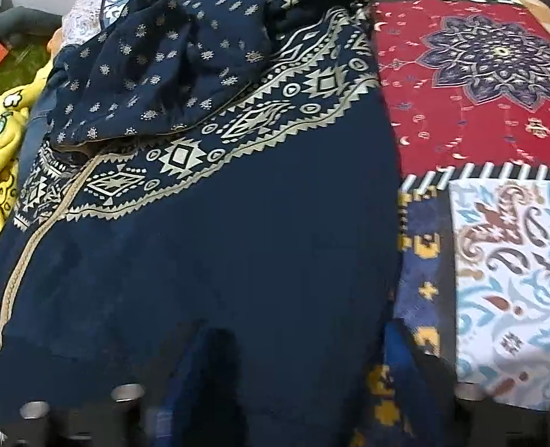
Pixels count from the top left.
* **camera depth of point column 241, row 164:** 16.8 cm
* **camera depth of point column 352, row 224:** 12.5 cm
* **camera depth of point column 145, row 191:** 18.4 cm
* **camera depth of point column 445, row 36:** 18.7 cm
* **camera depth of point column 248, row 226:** 14.1 cm
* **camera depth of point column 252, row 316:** 11.5 cm
